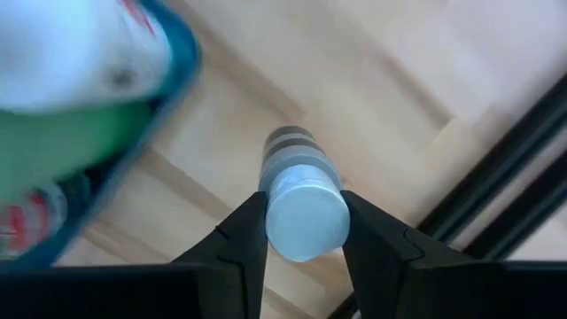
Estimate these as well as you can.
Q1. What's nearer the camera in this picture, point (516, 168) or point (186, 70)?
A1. point (186, 70)

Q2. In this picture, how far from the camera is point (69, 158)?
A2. approximately 125 millimeters

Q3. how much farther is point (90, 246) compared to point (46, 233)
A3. approximately 90 millimeters

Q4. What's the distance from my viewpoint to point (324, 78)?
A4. approximately 223 millimeters

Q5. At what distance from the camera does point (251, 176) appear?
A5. approximately 238 millimeters

